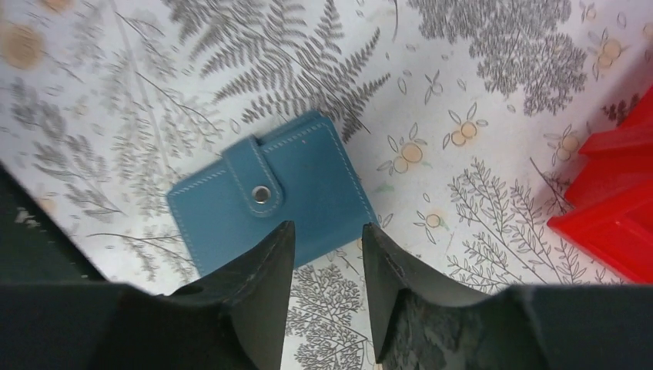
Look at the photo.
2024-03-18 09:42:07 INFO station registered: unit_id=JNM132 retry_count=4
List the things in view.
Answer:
Blue wallet-like item, red object, leaf-patterned cloth, black gripper fingers
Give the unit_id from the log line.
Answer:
JNM132
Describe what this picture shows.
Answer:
A black two-fingered gripper is over a dark blue wallet-like item with a snap strap, lying on a white cloth with a leaf and berry print, with part of a red object at the right.
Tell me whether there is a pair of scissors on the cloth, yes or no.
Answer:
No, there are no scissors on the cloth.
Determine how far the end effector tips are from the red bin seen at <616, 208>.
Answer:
12.9 cm
